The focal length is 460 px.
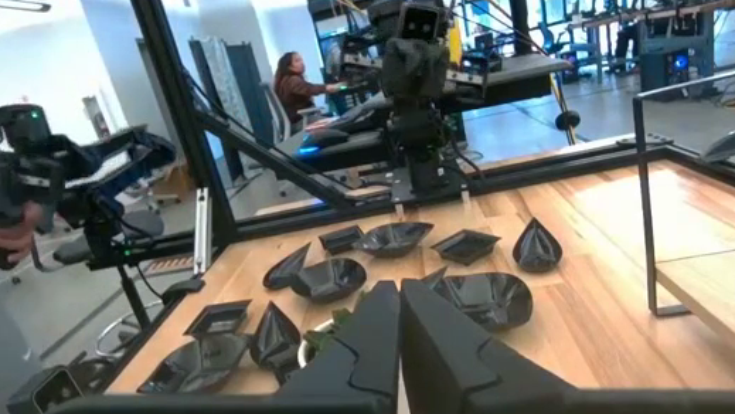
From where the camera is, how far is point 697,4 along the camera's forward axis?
3.707 meters

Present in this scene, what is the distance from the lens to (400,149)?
751 mm

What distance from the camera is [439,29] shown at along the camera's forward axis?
0.579 m

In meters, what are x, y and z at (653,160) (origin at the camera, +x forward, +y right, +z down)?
(0.714, 0.439, -0.070)

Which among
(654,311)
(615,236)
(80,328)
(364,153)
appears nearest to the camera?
(654,311)

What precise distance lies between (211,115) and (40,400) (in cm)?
48.2

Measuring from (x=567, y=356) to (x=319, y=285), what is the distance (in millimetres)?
268

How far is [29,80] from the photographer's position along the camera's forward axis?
4.048m

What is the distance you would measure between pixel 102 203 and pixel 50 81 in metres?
4.294

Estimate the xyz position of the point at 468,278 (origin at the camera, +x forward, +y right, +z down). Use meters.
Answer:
(0.455, 0.099, 0.071)

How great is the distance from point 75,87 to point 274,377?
4915 mm

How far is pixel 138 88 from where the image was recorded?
186.62 inches

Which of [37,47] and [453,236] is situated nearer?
[453,236]

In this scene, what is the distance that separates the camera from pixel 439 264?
55.0 centimetres

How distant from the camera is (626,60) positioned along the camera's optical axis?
12.999ft

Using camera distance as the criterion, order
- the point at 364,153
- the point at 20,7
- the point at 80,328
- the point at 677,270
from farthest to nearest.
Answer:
the point at 20,7 → the point at 80,328 → the point at 364,153 → the point at 677,270

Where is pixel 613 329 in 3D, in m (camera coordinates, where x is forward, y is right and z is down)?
(0.372, 0.199, 0.099)

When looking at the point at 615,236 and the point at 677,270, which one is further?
the point at 615,236

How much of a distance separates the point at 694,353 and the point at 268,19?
4551 mm

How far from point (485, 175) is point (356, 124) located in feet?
1.602

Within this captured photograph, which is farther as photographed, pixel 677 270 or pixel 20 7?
pixel 20 7

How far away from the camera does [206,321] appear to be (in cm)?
51.6

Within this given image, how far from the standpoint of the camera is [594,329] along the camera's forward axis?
1.241 feet
